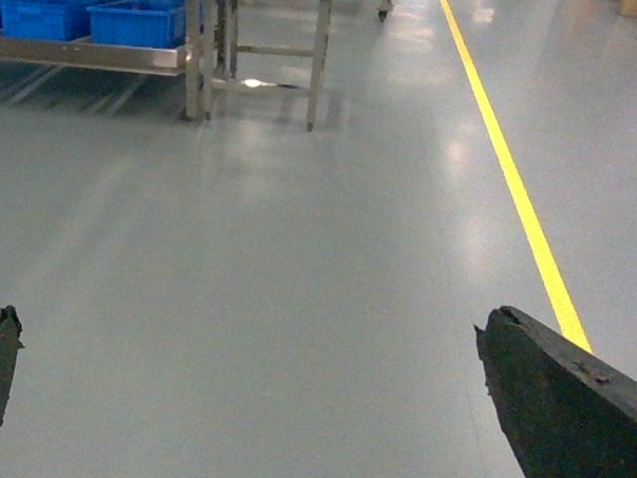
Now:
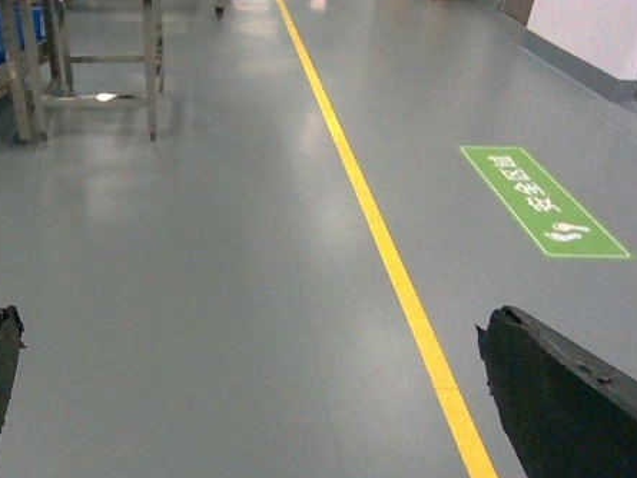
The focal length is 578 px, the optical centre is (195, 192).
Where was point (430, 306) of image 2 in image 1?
[588, 323]
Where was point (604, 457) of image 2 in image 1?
on the gripper
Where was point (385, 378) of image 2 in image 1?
hidden
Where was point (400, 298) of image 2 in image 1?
[555, 309]
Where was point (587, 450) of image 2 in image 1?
on the gripper
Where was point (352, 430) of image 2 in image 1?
[493, 419]
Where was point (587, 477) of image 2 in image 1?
on the gripper
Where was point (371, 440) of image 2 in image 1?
hidden
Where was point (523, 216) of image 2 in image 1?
out of view
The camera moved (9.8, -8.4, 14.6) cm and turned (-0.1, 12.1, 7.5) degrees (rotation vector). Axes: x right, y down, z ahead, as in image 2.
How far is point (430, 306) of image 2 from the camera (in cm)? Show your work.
Match in image 1: (588, 323)
Lens distortion: small
Without the rotation = (588, 323) rotated by (0.1, -12.1, -7.5) degrees = (442, 268)
Shift in y = 268 - 306 = -38 px
Pixels from centre = 268 - 192 = 76 px
Depth = (focal length * move down - pixels from centre * move ahead) / shift = (578 * (-8.4) - 76 * 14.6) / (-38) = (-4855.2 - 1109.6) / (-38) = -5964.8 / (-38) = 157.0 cm
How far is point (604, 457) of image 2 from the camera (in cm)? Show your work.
Match in image 1: it moves with the camera, so can't triangulate
Depth by eye: about 7.5 cm
